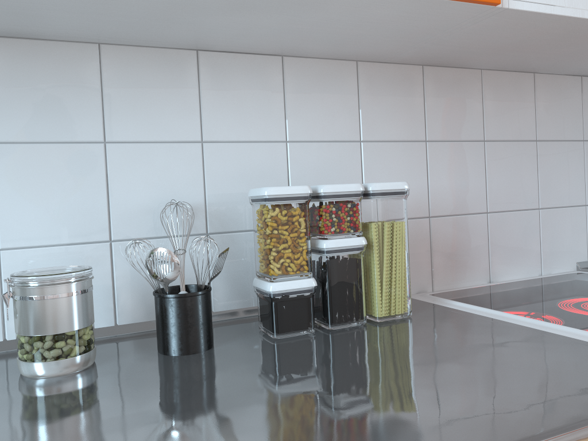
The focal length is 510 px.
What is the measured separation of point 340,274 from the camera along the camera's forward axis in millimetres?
914

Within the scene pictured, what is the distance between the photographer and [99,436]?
0.53 m

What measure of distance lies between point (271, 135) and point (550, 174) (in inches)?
32.9

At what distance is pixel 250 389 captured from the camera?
25.4 inches

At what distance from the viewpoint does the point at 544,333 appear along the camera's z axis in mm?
819

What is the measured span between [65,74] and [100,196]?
23 cm

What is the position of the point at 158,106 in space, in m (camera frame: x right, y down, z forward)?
(-0.23, -0.21, 0.99)

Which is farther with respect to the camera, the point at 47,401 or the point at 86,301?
the point at 86,301

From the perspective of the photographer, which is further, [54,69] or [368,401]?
[54,69]

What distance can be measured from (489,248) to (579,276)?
0.24 metres

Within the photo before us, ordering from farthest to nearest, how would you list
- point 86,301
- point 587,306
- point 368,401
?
point 587,306, point 86,301, point 368,401

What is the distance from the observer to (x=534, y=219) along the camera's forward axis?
1388 millimetres

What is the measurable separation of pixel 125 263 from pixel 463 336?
2.03ft

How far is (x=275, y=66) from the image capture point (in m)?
1.09

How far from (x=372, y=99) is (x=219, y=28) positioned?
431mm

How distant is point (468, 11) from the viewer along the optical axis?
0.89 m

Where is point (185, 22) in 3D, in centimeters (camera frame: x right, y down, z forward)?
(-16, -33, 87)

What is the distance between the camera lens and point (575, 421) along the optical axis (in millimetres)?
509

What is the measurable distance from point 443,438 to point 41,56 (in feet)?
2.88

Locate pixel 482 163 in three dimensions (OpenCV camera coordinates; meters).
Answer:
(0.53, -0.13, 1.32)

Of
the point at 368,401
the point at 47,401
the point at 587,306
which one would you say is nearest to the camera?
the point at 368,401

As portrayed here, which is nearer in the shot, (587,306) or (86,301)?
(86,301)

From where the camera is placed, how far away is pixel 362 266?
0.93 meters
